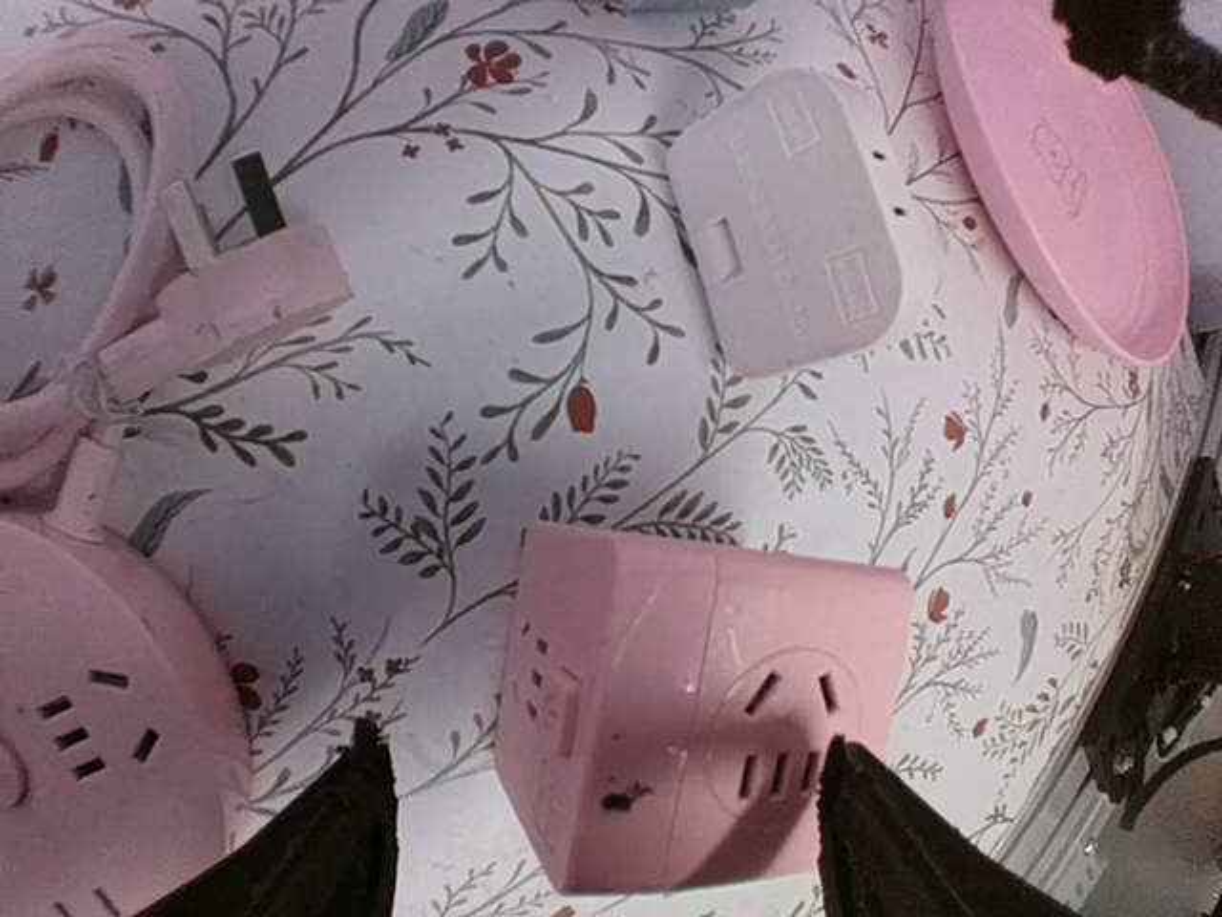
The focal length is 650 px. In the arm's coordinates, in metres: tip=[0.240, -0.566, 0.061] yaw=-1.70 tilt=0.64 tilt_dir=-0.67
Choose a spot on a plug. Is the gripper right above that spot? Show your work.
Plug: pixel (243, 297)
Where the gripper would land: (608, 779)
Offset right in the image ≈ -0.058 m
Offset up in the image ≈ 0.076 m
Image right, in the arm's axes = (cos(yaw), sin(yaw)) = (cos(-1.70), sin(-1.70)) = (-0.129, -0.992)
Image up, in the arm's axes = (-sin(yaw), cos(yaw)) = (0.992, -0.129)
Move = offset right × image right + offset up × image up = -0.058 × (-0.129, -0.992) + 0.076 × (0.992, -0.129) = (0.083, 0.048) m
Target = tip + move = (0.240, -0.566) + (0.083, 0.048) = (0.323, -0.518) m
Length of the move = √(0.083² + 0.048²) = 0.096 m
Lined up (within 0.02 m)? 0.096 ≥ 0.02, so no
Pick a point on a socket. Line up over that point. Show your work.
Socket: pixel (684, 677)
Where the gripper would land: (608, 779)
Offset right in the image ≈ 0.009 m
Offset up in the image ≈ 0.018 m
Image right, in the arm's axes = (cos(yaw), sin(yaw)) = (cos(-1.70), sin(-1.70)) = (-0.129, -0.992)
Image up, in the arm's axes = (-sin(yaw), cos(yaw)) = (0.992, -0.129)
Move = offset right × image right + offset up × image up = 0.009 × (-0.129, -0.992) + 0.018 × (0.992, -0.129) = (0.017, -0.011) m
Target = tip + move = (0.240, -0.566) + (0.017, -0.011) = (0.257, -0.577) m
Length of the move = √(0.017² + (-0.011)²) = 0.02025 m
Lined up before the move (within 0.02 m)? 0.02025 ≥ 0.02, so no
